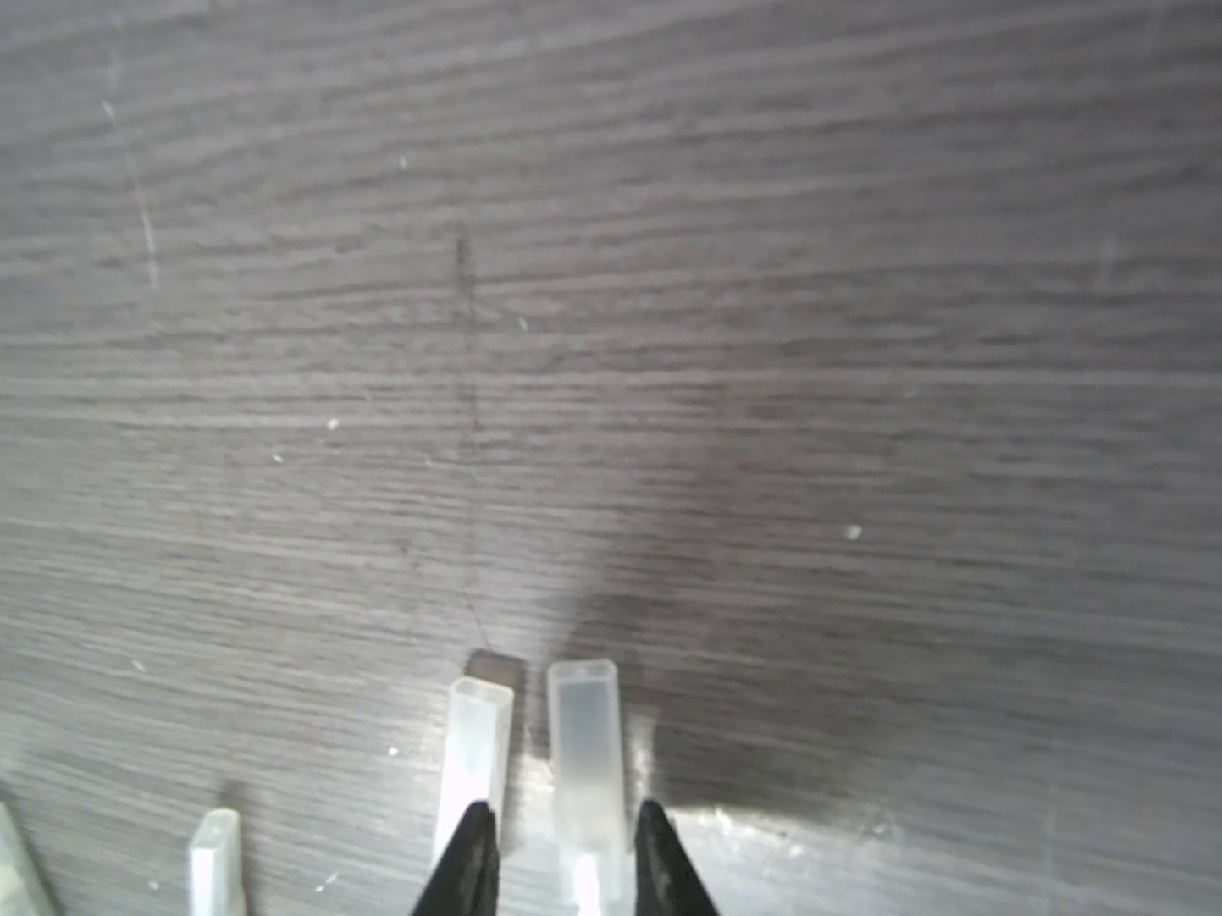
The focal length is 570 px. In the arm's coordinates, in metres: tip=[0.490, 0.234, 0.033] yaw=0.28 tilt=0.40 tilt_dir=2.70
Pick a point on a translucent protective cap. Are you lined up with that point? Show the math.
Translucent protective cap: pixel (583, 683)
Spot straight below the gripper: (591, 796)
Error right in the image ≈ -0.003 m
Error up in the image ≈ 0.020 m
Image right, in the arm's axes = (cos(yaw), sin(yaw)) = (cos(0.28), sin(0.28)) = (0.961, 0.276)
Image up, in the arm's axes = (-sin(yaw), cos(yaw)) = (-0.276, 0.961)
Move = error right × image right + error up × image up = -0.003 × (0.961, 0.276) + 0.020 × (-0.276, 0.961) = (-0.008, 0.018) m
Target = tip + move = (0.490, 0.234) + (-0.008, 0.018) = (0.482, 0.252) m
Distance to move = √((-0.008)² + 0.018²) = 0.01970 m
Lined up (within 0.02 m)? 0.01970 < 0.02, so yes
